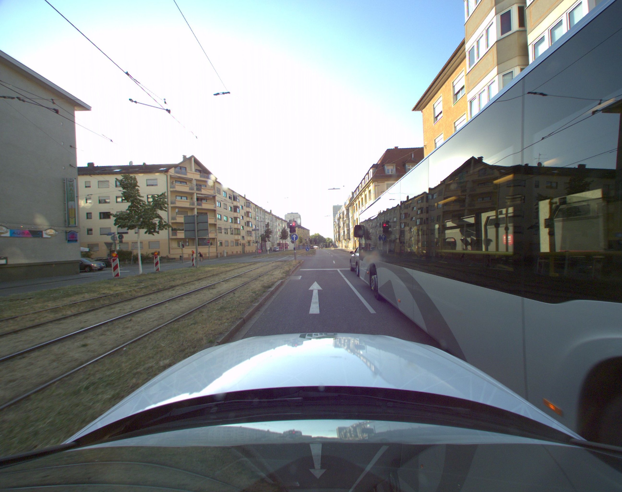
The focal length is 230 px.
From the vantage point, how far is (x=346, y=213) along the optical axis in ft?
214

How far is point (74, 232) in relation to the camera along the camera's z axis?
19.9 m

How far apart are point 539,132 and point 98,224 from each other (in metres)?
56.5

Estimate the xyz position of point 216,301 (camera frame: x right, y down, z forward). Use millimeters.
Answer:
(-2854, 1621, 6743)

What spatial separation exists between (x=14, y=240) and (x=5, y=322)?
55.3 ft

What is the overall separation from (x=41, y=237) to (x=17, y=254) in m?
1.84

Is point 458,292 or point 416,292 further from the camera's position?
point 416,292

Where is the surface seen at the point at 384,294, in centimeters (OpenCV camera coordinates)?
(161, 113, 539)

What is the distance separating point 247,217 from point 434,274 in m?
68.2

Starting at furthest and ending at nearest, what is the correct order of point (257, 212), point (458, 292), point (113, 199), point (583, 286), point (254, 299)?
point (257, 212) → point (113, 199) → point (254, 299) → point (458, 292) → point (583, 286)

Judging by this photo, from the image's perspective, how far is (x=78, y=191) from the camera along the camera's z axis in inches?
803

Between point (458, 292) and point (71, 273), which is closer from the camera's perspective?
point (458, 292)

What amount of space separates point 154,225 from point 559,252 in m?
17.0

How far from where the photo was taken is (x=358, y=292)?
772 centimetres

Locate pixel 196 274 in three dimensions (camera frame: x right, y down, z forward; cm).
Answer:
(-725, 181, 1421)

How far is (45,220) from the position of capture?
58.4 feet

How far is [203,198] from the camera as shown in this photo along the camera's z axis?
4596cm

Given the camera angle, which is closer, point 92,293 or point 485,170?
point 485,170

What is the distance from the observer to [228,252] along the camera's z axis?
53.1 meters

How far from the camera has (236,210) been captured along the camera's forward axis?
5803 centimetres

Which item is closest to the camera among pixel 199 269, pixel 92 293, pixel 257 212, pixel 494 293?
pixel 494 293

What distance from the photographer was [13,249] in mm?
15878

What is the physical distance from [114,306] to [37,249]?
717 inches
